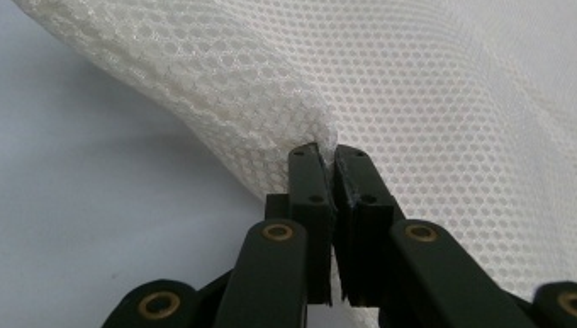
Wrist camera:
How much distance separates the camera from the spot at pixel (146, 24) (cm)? 10.7 centimeters
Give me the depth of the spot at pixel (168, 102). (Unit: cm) 11.7 centimeters
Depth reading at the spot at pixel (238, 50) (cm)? 11.7 centimeters
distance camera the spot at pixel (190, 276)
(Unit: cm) 14.9 centimeters
